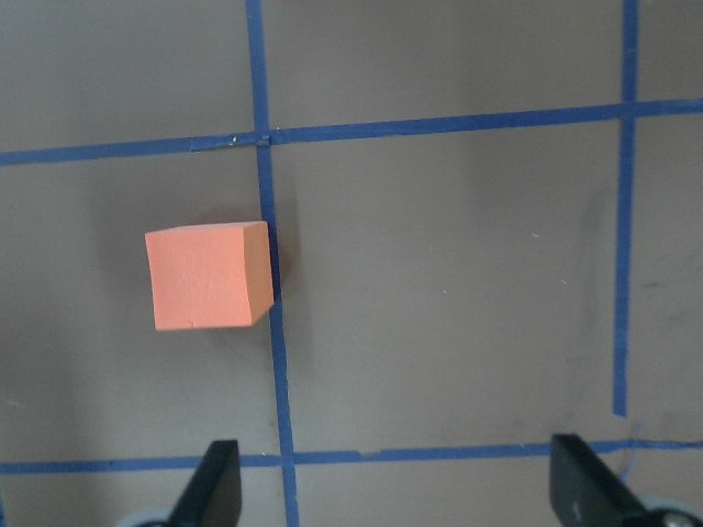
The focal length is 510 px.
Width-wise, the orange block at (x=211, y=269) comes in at 7.6 centimeters.
